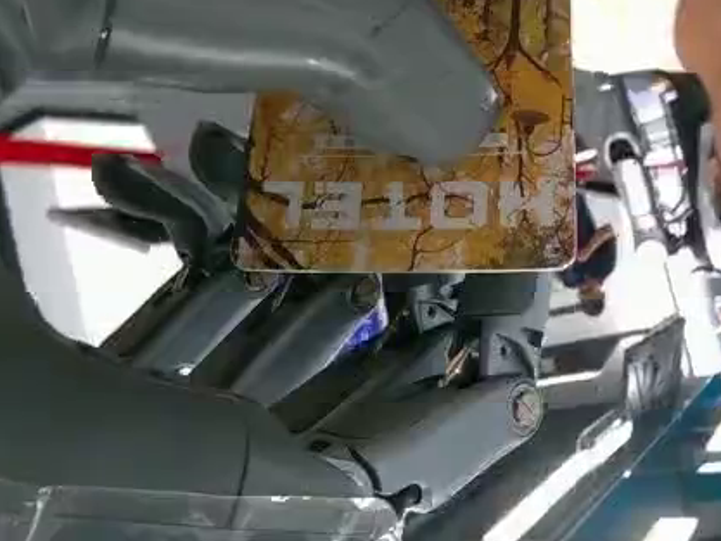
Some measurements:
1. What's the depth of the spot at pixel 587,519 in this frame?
The camera is 150.1 inches from the spot at pixel 587,519.
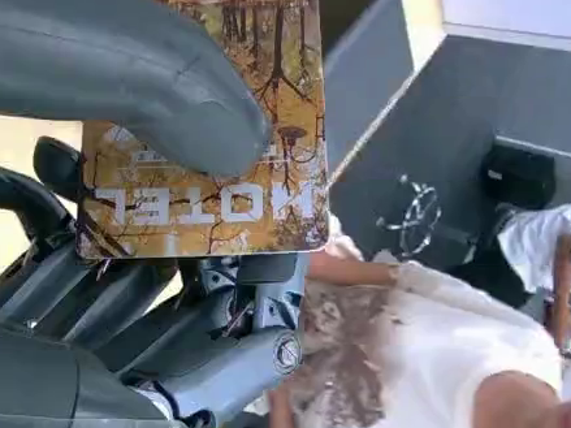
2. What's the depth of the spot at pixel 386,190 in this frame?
The camera is 91.2 inches from the spot at pixel 386,190.
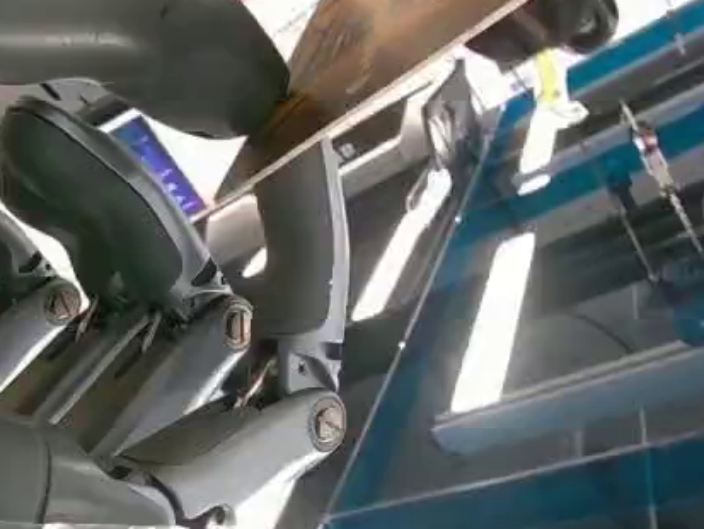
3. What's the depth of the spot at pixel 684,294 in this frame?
The camera is 85.4 inches from the spot at pixel 684,294.
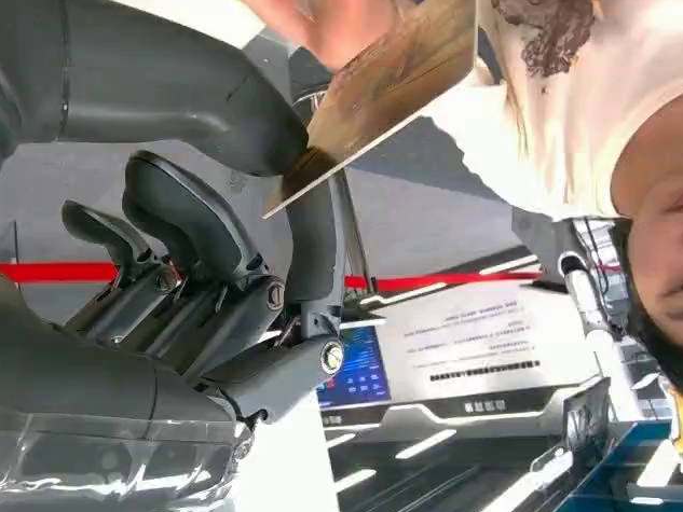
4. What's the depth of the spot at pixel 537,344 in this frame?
The camera is 268.8 inches from the spot at pixel 537,344.
